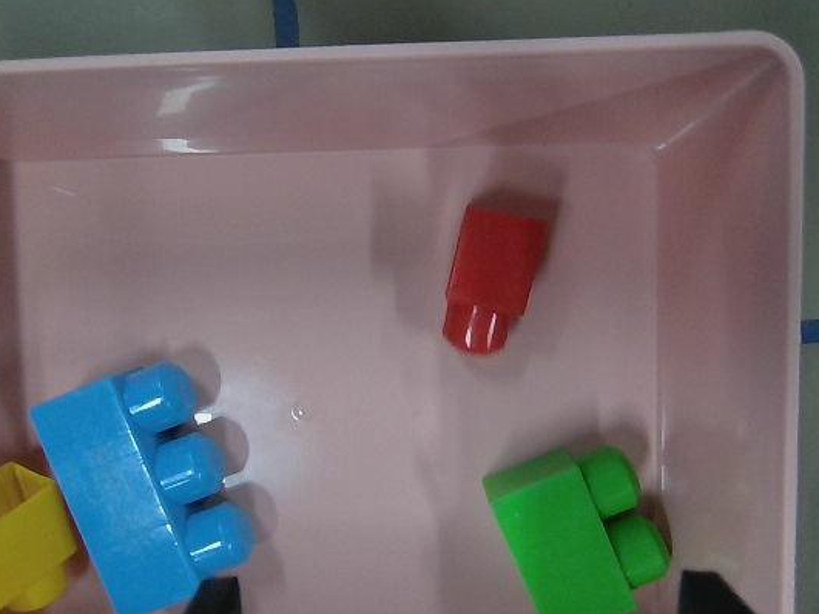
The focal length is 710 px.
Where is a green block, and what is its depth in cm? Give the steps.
Location: (582, 551)
Edges: (516, 562), (631, 514)
Size in pixels = sqrt((631 - 516)^2 + (562 - 514)^2) = 125 px
True size: about 5.2 cm
Depth = focal length * true size / size in pixels = 710 * 5.2 / 125 = 29.5 cm
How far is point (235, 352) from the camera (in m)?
0.312
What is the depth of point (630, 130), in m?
0.280
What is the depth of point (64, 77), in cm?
21.4
